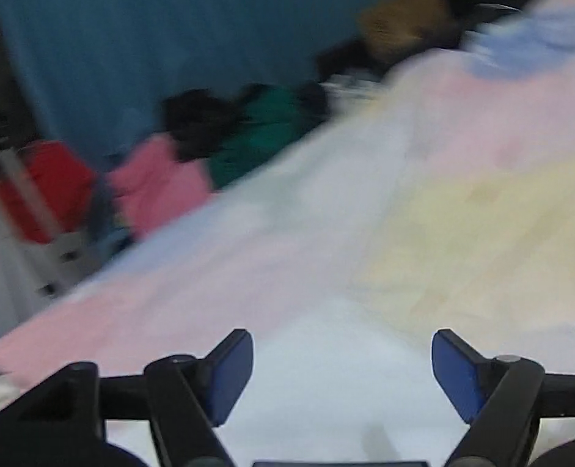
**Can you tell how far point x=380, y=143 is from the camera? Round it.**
Around 56 cm.

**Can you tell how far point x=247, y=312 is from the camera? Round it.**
Around 41 cm.

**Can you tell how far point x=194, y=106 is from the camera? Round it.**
Around 158 cm.

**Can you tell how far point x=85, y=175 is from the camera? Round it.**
Around 132 cm.

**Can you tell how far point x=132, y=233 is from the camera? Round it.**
Around 142 cm.

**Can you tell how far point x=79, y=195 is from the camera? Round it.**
Around 132 cm.

